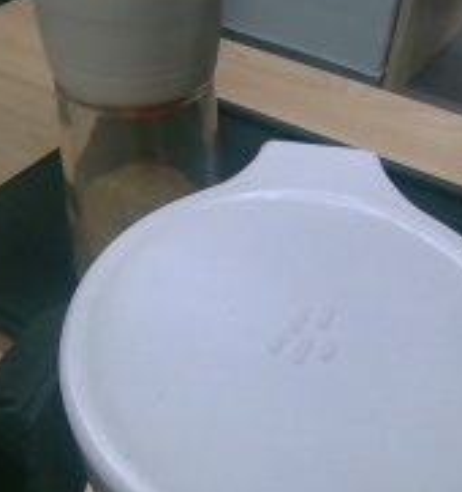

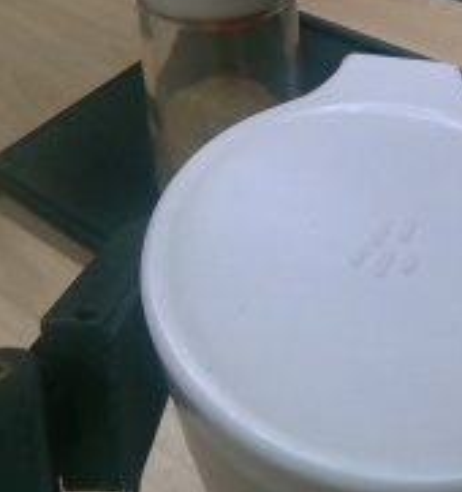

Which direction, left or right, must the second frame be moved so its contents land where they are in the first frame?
Left
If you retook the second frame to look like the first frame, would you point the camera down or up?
Up
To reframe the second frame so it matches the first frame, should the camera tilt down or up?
Up
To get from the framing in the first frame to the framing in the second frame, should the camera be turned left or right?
Left
